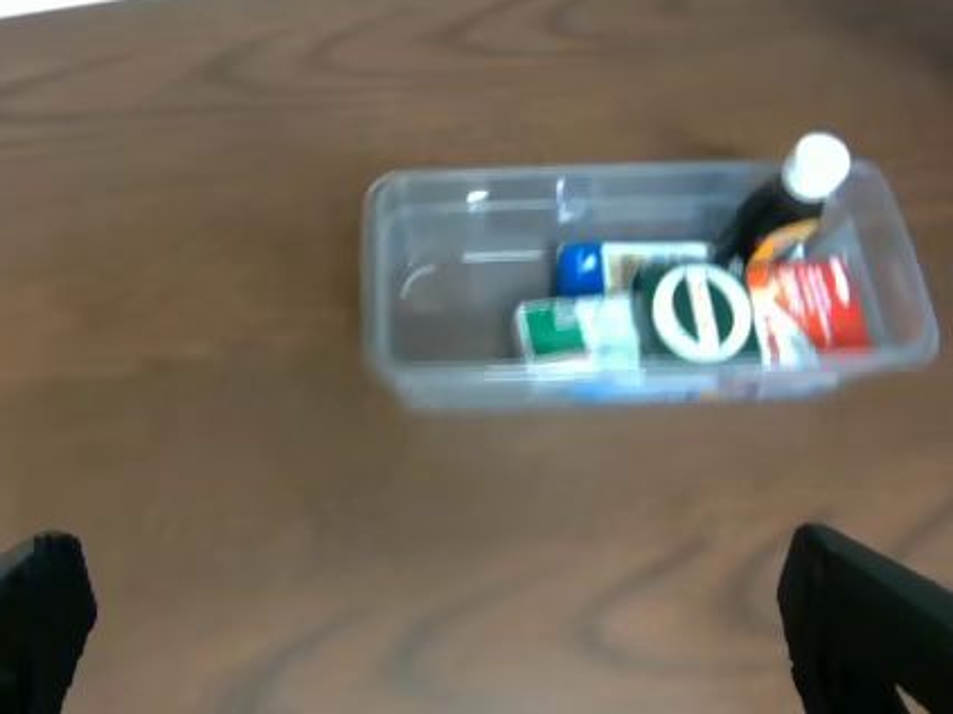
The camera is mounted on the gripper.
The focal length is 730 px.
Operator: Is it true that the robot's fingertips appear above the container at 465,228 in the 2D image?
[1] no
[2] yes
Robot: 1
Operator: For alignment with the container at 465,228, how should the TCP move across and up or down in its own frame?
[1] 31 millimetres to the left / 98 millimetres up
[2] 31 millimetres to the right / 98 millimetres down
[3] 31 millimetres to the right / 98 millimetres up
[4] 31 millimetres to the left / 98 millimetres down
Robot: 2
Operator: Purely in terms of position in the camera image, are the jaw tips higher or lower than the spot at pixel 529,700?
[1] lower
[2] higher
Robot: 2
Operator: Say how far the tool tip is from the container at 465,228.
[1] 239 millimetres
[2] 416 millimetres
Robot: 2
